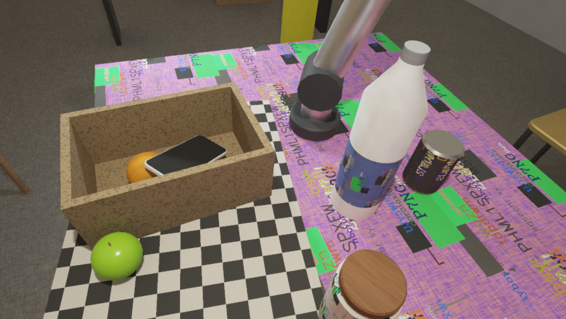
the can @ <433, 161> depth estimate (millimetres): 563
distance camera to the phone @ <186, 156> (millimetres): 566
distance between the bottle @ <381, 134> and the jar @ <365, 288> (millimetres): 194
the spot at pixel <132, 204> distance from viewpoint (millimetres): 457
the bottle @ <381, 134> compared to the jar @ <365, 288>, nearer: jar
